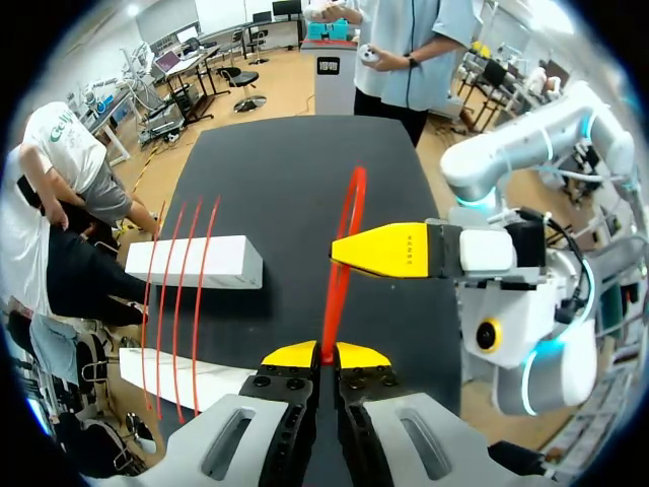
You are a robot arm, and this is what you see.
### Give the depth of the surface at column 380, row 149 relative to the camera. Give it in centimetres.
53.5 cm.

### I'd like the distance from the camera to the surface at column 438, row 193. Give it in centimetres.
144.2 cm.

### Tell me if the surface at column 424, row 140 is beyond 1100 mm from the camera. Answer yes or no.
Yes.

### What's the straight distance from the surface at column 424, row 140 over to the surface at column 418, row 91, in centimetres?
133.4 cm.

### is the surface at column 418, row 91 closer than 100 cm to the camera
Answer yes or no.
Yes.

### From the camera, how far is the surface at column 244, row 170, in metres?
0.496 m.

